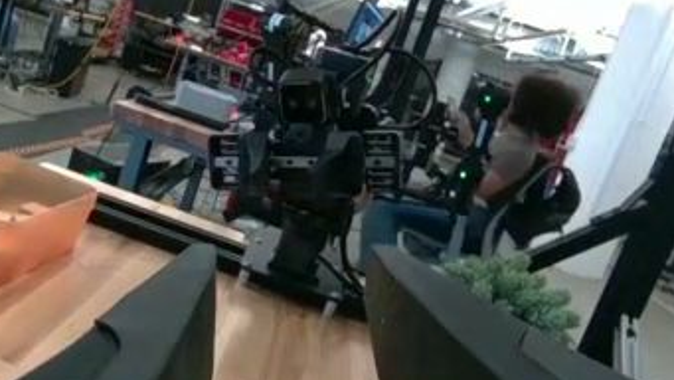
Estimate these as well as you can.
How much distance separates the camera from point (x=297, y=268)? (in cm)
77.1
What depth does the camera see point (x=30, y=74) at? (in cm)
480.7
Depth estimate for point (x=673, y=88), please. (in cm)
416.7
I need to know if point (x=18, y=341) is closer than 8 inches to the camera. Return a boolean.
false
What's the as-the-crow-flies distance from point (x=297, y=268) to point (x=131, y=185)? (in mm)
1156
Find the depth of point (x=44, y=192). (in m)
0.679
